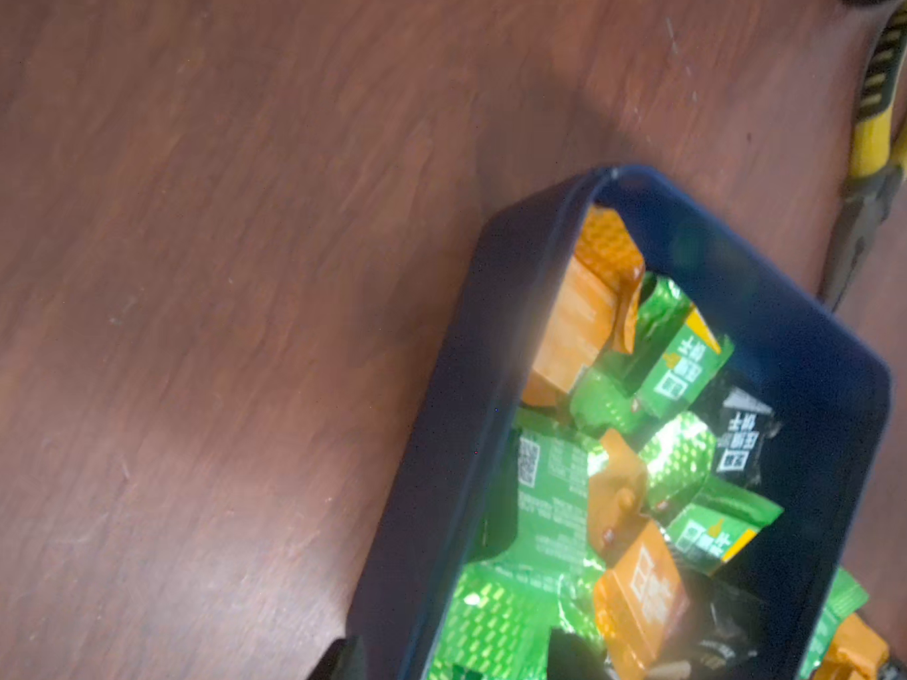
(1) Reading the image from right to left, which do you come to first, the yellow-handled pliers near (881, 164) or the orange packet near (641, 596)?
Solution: the yellow-handled pliers
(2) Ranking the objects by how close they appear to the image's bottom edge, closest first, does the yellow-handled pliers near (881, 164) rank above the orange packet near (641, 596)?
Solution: no
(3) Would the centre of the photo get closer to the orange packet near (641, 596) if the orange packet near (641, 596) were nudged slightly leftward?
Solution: yes
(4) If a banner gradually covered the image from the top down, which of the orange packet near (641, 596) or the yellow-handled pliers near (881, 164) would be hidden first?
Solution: the yellow-handled pliers
